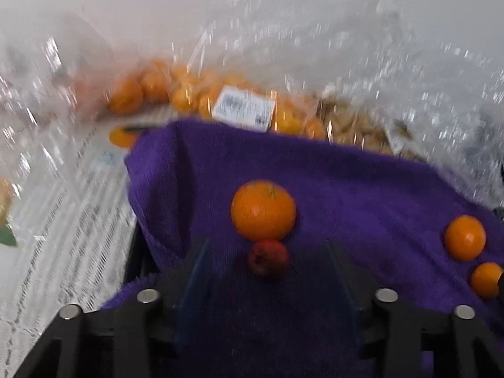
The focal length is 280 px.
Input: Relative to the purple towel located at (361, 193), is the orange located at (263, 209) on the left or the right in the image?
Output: left
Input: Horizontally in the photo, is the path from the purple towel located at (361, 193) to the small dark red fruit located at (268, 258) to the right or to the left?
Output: left
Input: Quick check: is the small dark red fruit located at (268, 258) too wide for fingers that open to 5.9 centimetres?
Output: no
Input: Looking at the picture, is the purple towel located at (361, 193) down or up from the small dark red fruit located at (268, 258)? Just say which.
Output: up
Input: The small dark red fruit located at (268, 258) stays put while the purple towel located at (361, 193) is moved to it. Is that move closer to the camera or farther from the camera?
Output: closer
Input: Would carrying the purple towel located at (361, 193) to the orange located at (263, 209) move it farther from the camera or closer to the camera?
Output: closer
